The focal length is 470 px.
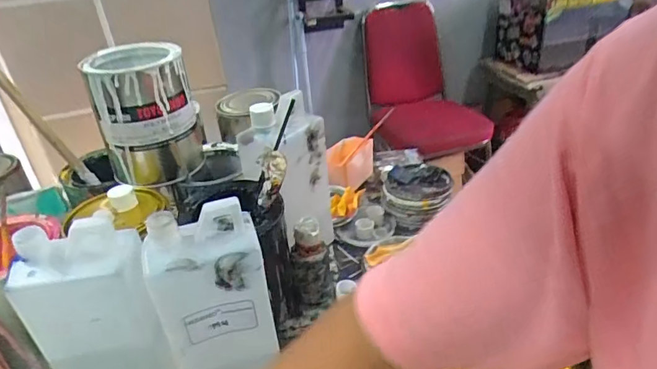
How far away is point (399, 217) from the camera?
0.70 metres

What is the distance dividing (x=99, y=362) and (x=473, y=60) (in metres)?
1.96

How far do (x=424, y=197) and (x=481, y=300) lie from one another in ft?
1.38

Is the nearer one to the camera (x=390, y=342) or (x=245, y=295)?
(x=390, y=342)

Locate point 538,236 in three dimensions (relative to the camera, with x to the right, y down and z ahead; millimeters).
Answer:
(110, 27, 247)

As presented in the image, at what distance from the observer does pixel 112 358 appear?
42.7 cm

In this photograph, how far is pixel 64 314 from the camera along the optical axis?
392 millimetres

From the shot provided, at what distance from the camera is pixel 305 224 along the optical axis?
523mm

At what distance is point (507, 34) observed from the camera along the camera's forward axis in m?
2.09

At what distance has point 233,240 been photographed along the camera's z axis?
395mm

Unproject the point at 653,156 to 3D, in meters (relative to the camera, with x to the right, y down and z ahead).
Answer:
(0.138, -0.012, 0.200)

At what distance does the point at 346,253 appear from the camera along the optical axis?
0.66 metres

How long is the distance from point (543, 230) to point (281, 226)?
0.30 meters

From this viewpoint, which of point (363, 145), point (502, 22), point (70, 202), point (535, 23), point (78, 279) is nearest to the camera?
point (78, 279)

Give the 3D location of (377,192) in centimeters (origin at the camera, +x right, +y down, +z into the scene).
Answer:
(8.1, 1.3, 79.1)

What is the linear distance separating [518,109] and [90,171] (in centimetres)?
174.0

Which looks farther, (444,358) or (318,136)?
(318,136)

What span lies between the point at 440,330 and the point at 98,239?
0.902ft

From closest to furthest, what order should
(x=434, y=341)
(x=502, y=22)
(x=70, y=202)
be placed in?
1. (x=434, y=341)
2. (x=70, y=202)
3. (x=502, y=22)

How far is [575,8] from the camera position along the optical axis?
1844 millimetres

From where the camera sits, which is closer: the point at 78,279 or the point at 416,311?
the point at 416,311

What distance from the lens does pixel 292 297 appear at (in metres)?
0.54

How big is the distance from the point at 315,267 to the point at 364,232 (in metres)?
0.17
